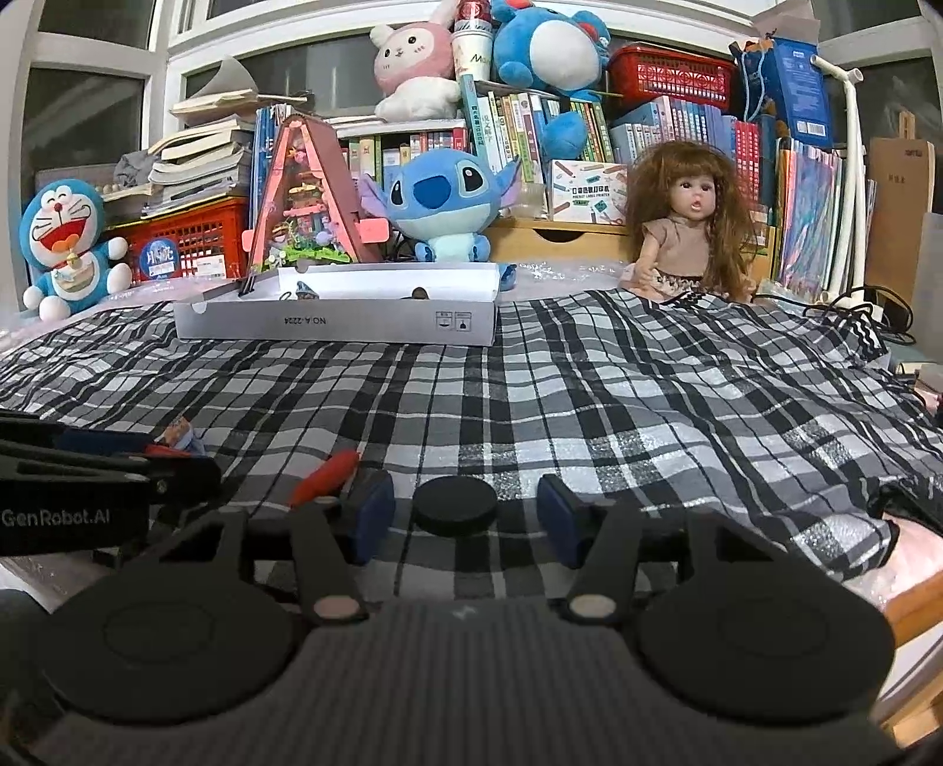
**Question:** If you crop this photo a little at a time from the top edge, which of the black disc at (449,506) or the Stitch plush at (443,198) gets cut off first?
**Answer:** the Stitch plush

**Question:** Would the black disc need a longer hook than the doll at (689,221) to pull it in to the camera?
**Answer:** no

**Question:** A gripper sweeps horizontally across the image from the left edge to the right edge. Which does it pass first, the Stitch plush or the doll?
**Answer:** the Stitch plush

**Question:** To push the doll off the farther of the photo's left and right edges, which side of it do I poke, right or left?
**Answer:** right

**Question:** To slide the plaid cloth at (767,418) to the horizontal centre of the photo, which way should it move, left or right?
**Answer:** left

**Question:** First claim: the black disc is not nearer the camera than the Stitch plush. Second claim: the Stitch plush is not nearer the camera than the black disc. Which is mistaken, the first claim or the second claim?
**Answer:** the first claim

